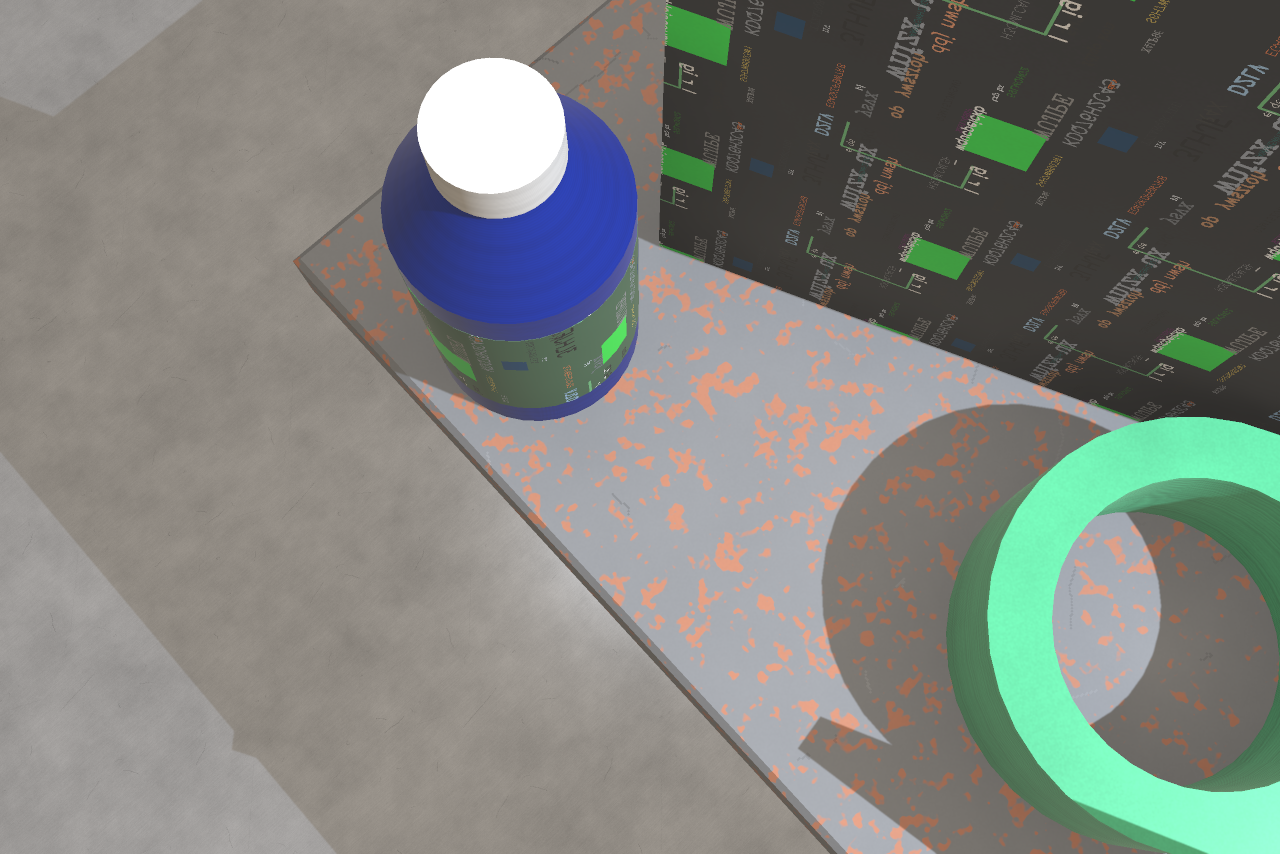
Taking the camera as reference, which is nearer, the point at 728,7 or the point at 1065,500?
the point at 728,7

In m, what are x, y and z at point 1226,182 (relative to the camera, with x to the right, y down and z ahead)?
(0.112, -0.047, 0.268)

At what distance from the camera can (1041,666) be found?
13.35 inches

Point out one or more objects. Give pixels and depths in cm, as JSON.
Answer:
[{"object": "bottle", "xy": [517, 239], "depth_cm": 30.0}]

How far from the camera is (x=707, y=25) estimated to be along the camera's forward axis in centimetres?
28.6

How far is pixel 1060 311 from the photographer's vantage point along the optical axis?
35.2 centimetres

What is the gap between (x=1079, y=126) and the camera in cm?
26.9

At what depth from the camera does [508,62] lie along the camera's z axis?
11.32 inches

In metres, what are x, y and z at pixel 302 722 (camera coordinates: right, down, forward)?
(-0.247, 0.216, 1.029)

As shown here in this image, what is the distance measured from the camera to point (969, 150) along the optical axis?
29.3cm

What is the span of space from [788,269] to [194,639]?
2.545ft

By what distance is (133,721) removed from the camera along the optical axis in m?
1.029

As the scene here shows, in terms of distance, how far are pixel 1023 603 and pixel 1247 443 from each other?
7.1cm

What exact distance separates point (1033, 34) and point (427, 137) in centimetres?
11.8

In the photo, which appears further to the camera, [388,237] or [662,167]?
[662,167]

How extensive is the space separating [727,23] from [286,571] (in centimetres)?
84.5

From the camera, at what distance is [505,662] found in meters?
1.039

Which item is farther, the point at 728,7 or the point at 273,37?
the point at 273,37
